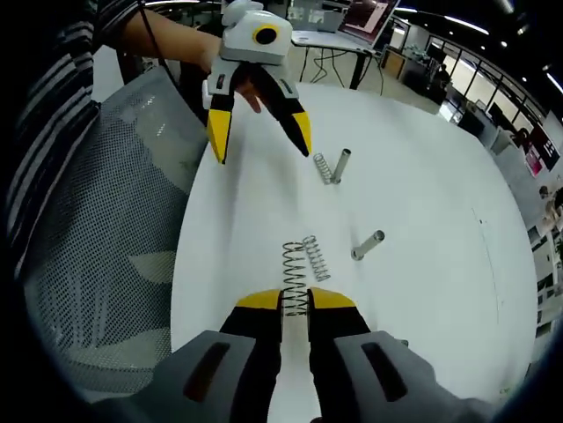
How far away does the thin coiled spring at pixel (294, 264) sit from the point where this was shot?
20.1 cm

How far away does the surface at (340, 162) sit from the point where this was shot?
23.7 cm

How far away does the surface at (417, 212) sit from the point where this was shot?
25.3 cm

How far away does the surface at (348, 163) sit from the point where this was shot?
29.5 cm

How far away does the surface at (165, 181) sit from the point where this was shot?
23.2 cm

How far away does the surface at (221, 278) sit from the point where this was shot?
18.5 cm

